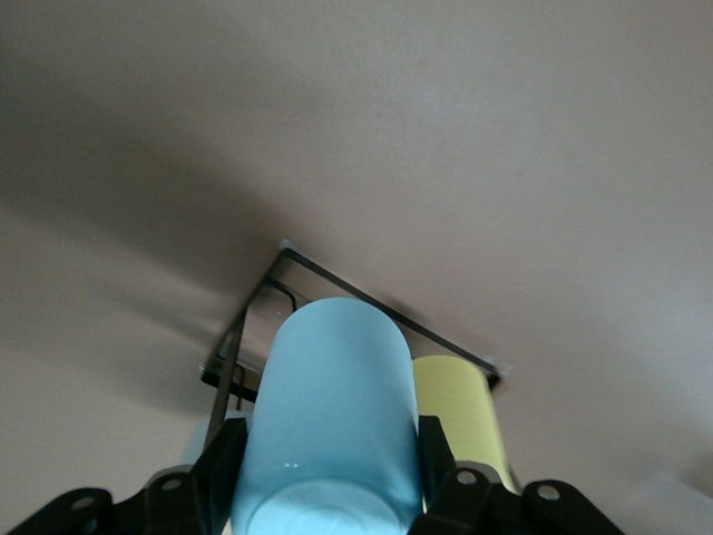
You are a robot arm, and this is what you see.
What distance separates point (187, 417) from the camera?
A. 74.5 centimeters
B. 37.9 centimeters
B
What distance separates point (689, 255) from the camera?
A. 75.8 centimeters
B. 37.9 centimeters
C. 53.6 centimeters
B
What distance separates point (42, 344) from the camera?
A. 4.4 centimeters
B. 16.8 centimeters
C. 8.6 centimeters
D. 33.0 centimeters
D
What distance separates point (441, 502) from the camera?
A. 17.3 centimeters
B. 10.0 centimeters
B
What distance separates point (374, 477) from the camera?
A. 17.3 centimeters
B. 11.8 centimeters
B
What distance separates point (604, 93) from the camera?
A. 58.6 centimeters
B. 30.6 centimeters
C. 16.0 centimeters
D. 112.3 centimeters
B
